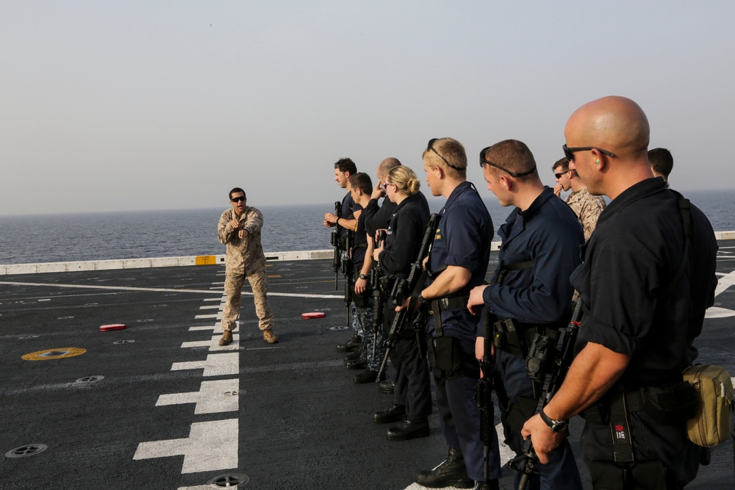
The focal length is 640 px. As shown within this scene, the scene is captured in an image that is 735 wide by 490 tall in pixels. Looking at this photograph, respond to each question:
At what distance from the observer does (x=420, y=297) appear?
447 centimetres

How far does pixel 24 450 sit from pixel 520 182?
4.43 meters

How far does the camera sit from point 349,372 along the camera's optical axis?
7.23 meters

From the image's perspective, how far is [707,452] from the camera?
102 inches

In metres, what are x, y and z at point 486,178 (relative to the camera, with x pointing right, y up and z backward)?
(0.67, 0.37, -3.62)

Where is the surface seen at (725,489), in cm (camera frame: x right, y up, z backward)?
(228, -156, -408)

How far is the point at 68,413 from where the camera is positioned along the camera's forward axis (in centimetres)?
608

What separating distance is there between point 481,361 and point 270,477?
188 cm

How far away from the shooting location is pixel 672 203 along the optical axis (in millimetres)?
2262

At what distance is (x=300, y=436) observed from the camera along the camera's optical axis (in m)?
5.34

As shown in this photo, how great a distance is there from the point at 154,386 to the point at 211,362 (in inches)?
40.6

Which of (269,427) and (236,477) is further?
(269,427)

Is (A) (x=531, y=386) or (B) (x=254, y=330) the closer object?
(A) (x=531, y=386)

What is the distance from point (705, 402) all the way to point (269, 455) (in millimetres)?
3469

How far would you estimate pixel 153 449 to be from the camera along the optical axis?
16.6ft

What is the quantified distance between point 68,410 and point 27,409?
1.40ft

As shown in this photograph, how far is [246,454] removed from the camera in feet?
16.2

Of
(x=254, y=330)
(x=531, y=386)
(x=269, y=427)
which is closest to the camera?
(x=531, y=386)

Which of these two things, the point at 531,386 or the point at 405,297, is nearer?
the point at 531,386

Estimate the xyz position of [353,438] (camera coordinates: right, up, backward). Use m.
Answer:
(-0.12, -1.59, -5.25)

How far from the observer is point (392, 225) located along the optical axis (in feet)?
18.5

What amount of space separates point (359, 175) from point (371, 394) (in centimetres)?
245

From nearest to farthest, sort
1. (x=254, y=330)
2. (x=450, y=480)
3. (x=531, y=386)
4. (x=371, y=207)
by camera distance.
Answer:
1. (x=531, y=386)
2. (x=450, y=480)
3. (x=371, y=207)
4. (x=254, y=330)
